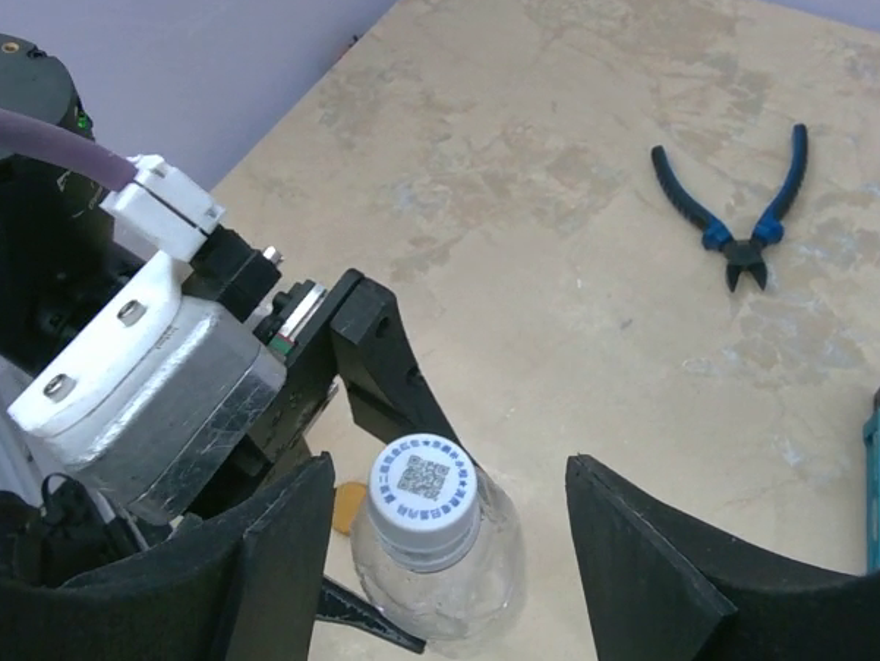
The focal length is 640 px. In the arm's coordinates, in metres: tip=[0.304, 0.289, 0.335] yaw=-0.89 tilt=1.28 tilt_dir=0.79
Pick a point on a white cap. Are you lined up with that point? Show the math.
White cap: pixel (423, 510)
Where the gripper would land if it went straight down: (477, 497)
Error right in the picture ≈ -0.013 m
Error up in the picture ≈ -0.004 m
Picture right, in the arm's axes = (cos(yaw), sin(yaw)) = (cos(-0.89), sin(-0.89)) = (0.629, -0.777)
Picture up, in the arm's axes = (-sin(yaw), cos(yaw)) = (0.777, 0.629)
Move = error right × picture right + error up × picture up = -0.013 × (0.629, -0.777) + (-0.004) × (0.777, 0.629) = (-0.011, 0.008) m
Target = tip + move = (0.304, 0.289) + (-0.011, 0.008) = (0.293, 0.297) m
Length of the move = √((-0.011)² + 0.008²) = 0.014 m
Lined up (within 0.02 m)? 0.014 < 0.02, so yes
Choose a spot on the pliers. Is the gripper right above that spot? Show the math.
Pliers: pixel (743, 251)
Where the gripper would land if it went straight down: (477, 497)
Error right in the picture ≈ 0.128 m
Error up in the picture ≈ 0.231 m
Picture right, in the arm's axes = (cos(yaw), sin(yaw)) = (cos(-0.89), sin(-0.89)) = (0.629, -0.777)
Picture up, in the arm's axes = (-sin(yaw), cos(yaw)) = (0.777, 0.629)
Move = error right × picture right + error up × picture up = 0.128 × (0.629, -0.777) + 0.231 × (0.777, 0.629) = (0.260, 0.046) m
Target = tip + move = (0.304, 0.289) + (0.260, 0.046) = (0.564, 0.335) m
Length of the move = √(0.260² + 0.046²) = 0.264 m
Lined up (within 0.02 m)? 0.264 ≥ 0.02, so no
